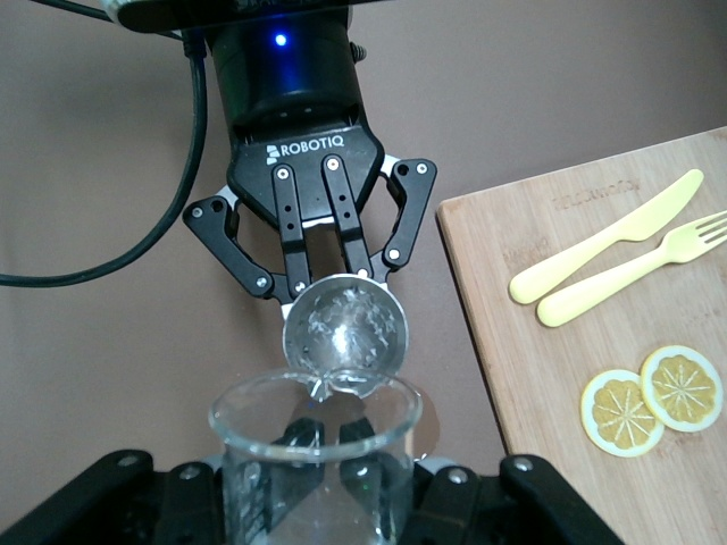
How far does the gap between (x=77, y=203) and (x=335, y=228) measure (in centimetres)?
28.2

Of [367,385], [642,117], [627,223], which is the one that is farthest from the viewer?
[642,117]

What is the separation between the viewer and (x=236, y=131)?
0.210 meters

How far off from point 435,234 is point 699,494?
0.259 meters

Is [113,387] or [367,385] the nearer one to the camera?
[367,385]

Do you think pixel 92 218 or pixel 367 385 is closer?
pixel 367 385

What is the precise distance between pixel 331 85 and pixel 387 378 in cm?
13.4

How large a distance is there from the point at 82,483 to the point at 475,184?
0.328 metres

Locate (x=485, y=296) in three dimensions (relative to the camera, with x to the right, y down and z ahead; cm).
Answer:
(8.9, 1.7, 32.7)

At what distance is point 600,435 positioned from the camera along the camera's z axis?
306mm

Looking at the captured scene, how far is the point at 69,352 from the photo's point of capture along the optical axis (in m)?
0.348

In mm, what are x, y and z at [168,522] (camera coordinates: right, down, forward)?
(-39, 49, 86)

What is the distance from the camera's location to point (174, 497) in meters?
0.096

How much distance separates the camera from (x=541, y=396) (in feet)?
1.031

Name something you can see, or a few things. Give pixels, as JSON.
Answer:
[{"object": "glass beaker", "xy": [315, 453]}]

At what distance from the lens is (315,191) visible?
207 mm

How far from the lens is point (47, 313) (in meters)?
0.353

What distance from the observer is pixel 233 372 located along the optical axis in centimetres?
34.2
